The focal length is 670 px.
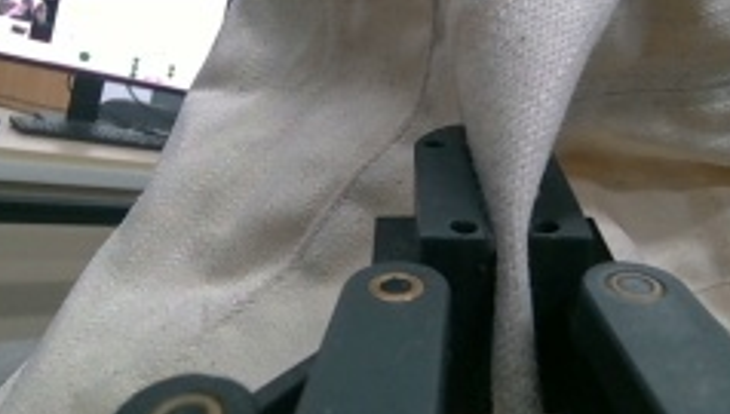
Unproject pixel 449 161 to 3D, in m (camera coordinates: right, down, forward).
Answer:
(0.014, -0.008, 0.107)

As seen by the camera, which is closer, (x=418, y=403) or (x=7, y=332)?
(x=418, y=403)

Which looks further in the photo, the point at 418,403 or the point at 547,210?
the point at 547,210

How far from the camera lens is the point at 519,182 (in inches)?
3.51

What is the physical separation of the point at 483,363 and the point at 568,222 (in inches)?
0.83

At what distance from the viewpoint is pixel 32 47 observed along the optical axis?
172.6cm

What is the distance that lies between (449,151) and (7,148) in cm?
149.1

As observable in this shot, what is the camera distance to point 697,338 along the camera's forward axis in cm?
6.3

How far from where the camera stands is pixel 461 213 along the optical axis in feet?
0.290

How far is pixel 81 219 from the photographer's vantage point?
3.954ft

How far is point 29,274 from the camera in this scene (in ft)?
4.998

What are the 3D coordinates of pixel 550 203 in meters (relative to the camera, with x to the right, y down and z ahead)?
(0.025, 0.000, 0.089)

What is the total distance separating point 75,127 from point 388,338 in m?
1.899

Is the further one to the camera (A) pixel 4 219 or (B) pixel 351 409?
(A) pixel 4 219

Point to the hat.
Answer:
(556, 65)

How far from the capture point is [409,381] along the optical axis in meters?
0.061

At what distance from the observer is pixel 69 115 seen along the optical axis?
6.247 feet

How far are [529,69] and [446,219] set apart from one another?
0.026m
